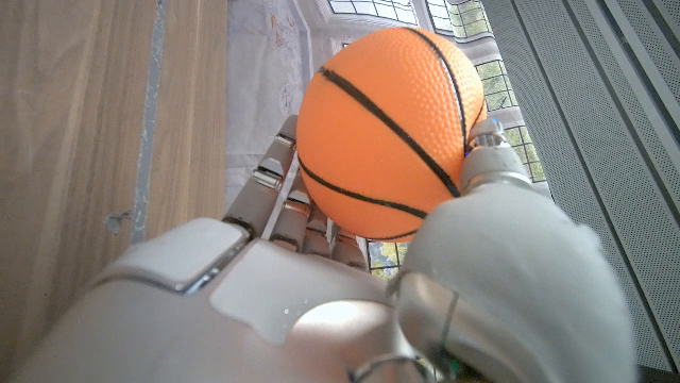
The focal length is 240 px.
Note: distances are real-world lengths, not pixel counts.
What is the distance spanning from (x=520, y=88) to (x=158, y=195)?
1.749 meters

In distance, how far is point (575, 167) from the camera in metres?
1.225

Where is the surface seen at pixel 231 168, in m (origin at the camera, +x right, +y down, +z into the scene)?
(-0.257, -0.065, 0.535)

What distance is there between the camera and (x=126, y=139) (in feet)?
0.720

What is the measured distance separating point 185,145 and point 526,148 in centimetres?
87.6

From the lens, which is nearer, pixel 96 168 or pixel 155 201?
pixel 96 168

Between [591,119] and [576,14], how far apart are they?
0.508m

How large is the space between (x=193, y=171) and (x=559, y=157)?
1.629 metres

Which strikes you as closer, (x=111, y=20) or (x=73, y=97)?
(x=73, y=97)

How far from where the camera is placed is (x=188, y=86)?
362mm

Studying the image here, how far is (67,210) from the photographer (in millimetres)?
158

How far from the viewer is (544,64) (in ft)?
4.369

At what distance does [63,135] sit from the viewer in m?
0.160

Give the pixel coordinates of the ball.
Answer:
[385, 127]

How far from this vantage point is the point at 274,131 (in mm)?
575

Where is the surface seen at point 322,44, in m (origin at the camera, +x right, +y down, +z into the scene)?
(-0.063, -0.413, 0.679)

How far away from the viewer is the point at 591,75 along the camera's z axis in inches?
46.40

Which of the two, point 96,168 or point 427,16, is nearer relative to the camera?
point 96,168
